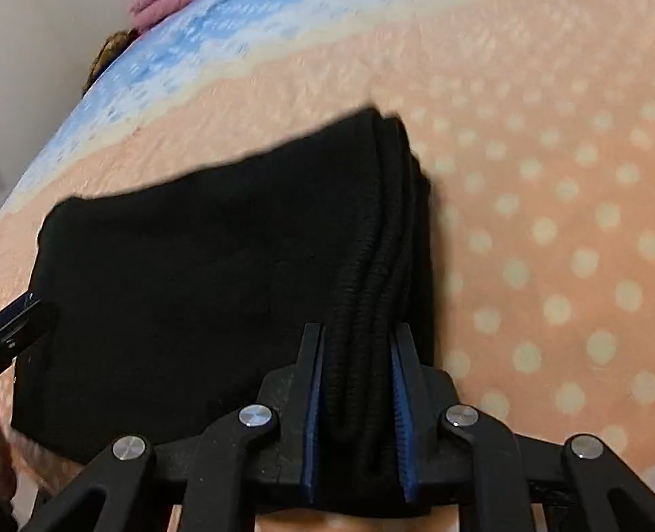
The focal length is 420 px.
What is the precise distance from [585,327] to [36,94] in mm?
2419

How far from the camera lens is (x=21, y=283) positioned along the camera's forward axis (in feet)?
1.410

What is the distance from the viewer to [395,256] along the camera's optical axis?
0.137 metres

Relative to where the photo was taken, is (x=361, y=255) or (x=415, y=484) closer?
(x=415, y=484)

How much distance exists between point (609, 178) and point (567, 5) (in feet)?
0.625

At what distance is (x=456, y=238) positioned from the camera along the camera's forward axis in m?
0.151

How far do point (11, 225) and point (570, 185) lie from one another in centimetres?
87.3

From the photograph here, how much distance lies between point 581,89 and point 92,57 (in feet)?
8.536

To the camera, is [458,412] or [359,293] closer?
[458,412]

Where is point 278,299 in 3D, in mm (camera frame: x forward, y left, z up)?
(161, 19, -13)

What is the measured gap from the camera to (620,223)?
0.116 m

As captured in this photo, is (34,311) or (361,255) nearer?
(361,255)

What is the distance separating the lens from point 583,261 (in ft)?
0.390

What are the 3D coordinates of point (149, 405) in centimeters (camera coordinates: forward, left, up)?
(17.0, 8.1, -6.4)

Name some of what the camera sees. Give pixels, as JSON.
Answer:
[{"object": "pants", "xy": [212, 261]}]

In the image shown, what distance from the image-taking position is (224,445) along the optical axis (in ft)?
0.239

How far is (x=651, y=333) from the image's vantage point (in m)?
0.098

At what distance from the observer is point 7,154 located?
1510 millimetres
